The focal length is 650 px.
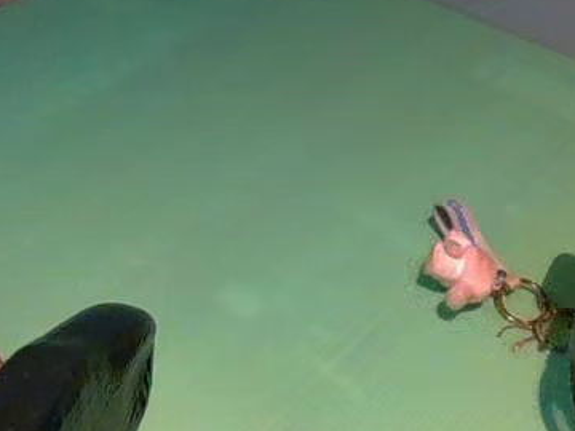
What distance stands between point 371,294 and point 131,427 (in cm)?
26.2

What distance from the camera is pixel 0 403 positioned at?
67 millimetres

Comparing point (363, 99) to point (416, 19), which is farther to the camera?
point (416, 19)

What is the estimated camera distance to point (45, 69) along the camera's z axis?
0.500 metres

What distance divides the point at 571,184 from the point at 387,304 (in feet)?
0.520

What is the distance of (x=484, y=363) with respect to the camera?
31.6 centimetres

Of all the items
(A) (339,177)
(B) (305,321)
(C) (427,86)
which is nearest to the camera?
(B) (305,321)

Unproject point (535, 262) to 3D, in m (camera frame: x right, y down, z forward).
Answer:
(0.139, 0.027, 0.362)

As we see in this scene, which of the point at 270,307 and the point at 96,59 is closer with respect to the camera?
the point at 270,307

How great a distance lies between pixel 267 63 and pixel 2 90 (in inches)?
7.55

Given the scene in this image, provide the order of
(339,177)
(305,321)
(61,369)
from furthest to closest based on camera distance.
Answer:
(339,177) → (305,321) → (61,369)

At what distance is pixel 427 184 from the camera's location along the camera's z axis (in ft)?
1.345

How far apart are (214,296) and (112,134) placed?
0.158 m

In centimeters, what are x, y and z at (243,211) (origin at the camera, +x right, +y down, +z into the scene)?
(-2.6, -0.1, 39.3)

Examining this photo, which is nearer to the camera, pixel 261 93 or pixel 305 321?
pixel 305 321

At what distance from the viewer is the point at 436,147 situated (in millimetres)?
437

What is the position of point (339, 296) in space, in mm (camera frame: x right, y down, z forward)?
(27, 44, 346)

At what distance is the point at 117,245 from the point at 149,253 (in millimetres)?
20

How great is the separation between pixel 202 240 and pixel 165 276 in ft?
0.106

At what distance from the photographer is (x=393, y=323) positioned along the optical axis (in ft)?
1.096

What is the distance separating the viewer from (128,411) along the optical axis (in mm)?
91

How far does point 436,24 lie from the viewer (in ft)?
1.824

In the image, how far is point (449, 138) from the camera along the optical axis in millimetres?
445
